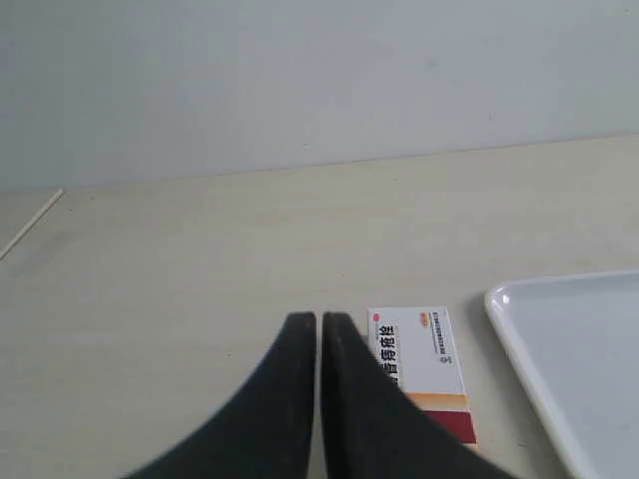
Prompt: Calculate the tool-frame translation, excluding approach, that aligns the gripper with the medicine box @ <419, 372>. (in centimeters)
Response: 6.8 cm to the right, 14.5 cm down

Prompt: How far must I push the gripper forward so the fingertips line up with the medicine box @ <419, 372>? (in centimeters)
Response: approximately 17.7 cm

